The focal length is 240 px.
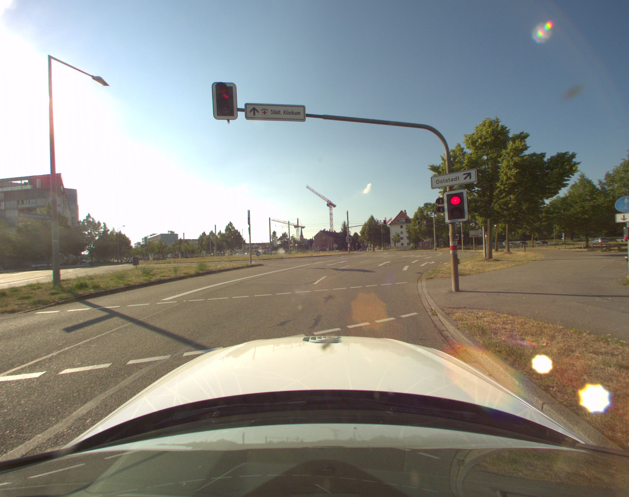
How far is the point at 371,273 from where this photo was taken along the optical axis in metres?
13.6

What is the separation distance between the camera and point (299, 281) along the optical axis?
36.3ft

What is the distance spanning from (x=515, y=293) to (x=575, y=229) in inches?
1438

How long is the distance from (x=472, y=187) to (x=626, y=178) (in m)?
13.8

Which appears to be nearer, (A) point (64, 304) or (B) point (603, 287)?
(B) point (603, 287)

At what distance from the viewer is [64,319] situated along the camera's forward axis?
5.48 metres

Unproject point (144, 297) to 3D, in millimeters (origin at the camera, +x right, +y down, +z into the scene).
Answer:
(-5799, 1668, 7833)

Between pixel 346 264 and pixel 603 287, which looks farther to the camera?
pixel 346 264

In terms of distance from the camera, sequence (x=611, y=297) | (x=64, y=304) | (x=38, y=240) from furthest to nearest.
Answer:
1. (x=38, y=240)
2. (x=64, y=304)
3. (x=611, y=297)

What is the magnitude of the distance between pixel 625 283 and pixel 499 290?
3310mm

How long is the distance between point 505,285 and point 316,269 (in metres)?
11.3

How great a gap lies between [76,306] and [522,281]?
14.3m

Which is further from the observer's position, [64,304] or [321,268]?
[321,268]

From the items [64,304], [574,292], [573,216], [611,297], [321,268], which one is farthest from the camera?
[573,216]

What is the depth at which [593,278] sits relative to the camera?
8123mm

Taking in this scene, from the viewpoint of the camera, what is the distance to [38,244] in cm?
4571

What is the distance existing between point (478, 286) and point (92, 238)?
76.0 metres

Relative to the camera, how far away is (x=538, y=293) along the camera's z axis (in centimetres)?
655

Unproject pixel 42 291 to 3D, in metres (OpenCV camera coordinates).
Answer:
(-10.57, 1.67, 8.98)

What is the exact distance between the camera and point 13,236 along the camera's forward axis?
1797 inches

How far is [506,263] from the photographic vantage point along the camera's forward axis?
14865 millimetres

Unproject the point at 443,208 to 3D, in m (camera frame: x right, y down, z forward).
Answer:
(32.99, -10.05, 62.40)

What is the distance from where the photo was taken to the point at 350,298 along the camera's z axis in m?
6.98
